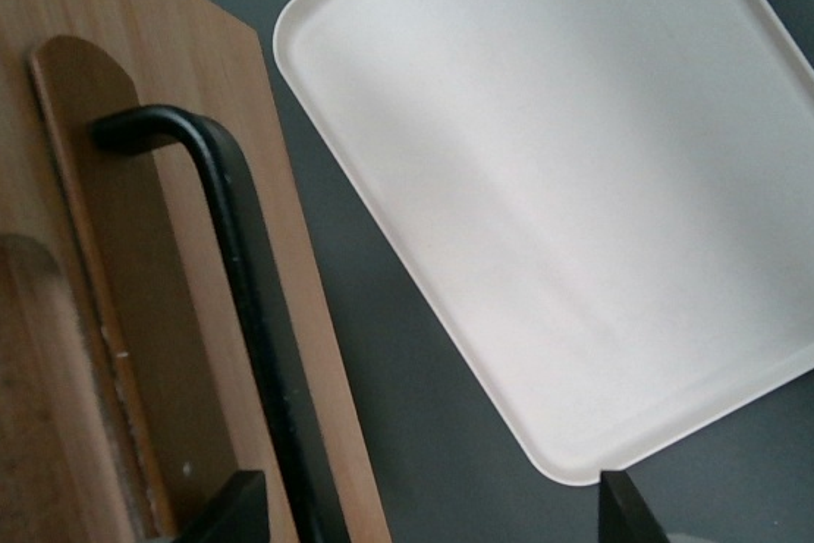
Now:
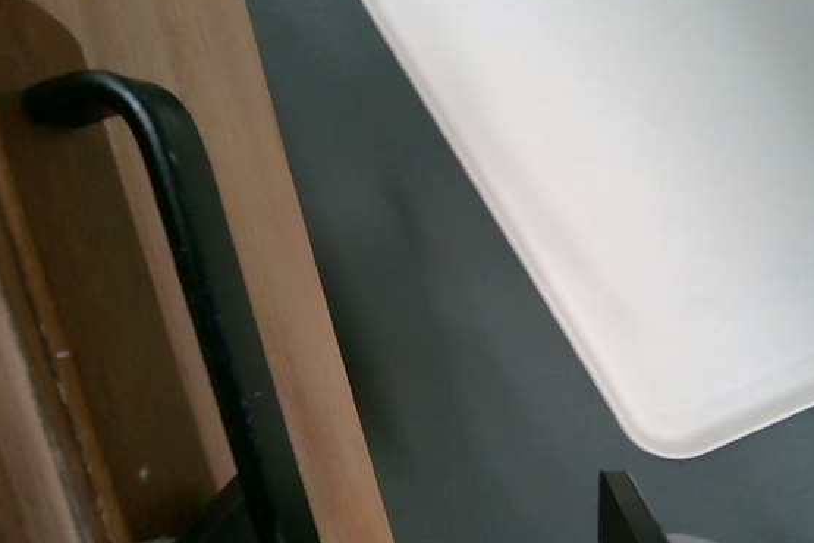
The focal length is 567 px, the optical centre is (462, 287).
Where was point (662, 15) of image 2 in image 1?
[542, 81]
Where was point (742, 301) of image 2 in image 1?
[630, 334]
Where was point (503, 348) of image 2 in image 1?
[418, 385]
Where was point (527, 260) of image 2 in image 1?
[435, 302]
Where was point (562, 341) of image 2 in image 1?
[471, 376]
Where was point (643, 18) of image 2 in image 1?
[526, 83]
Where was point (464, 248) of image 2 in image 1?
[378, 292]
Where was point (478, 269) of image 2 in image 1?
[392, 311]
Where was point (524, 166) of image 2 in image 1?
[429, 216]
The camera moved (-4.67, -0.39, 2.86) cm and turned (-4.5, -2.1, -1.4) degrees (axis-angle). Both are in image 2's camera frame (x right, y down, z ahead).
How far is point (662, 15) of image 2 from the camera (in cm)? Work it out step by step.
Match in image 1: (542, 81)
Lens distortion: small
Without the rotation = (542, 81) rotated by (4.5, 2.1, 1.4) degrees = (572, 30)
Shift in x = 572 - 662 = -90 px
Pixels from centre = 572 - 462 = 110 px
Depth = (focal length · move right - pixels from centre · move ahead) / shift = (567 · (-4.67) - 110 · 2.86) / (-90) = (-2647.89 - 314.6) / (-90) = -2962.49 / (-90) = 32.9 cm
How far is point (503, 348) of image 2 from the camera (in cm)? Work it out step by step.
Match in image 1: (418, 385)
Lens distortion: small
Without the rotation = (418, 385) rotated by (4.5, 2.1, 1.4) degrees = (437, 339)
Shift in x = 437 - 503 = -66 px
Pixels from centre = 437 - 462 = -25 px
Depth = (focal length · move right - pixels from centre · move ahead) / shift = (567 · (-4.67) - (-25) · 2.86) / (-66) = (-2647.89 - (-71.5)) / (-66) = -2576.39 / (-66) = 39.0 cm
